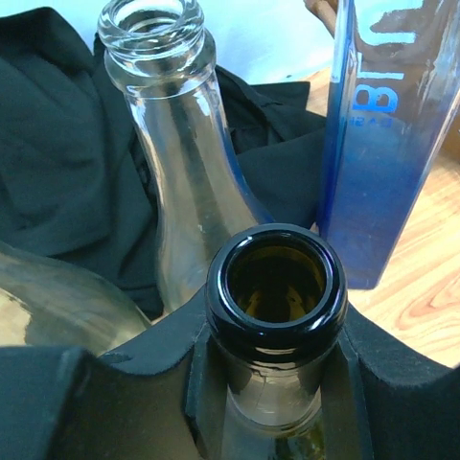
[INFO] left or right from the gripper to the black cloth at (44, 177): Left.
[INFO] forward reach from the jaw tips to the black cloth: 16 cm.
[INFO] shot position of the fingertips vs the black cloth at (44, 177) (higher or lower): Lower.
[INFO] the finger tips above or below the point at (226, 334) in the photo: Above.
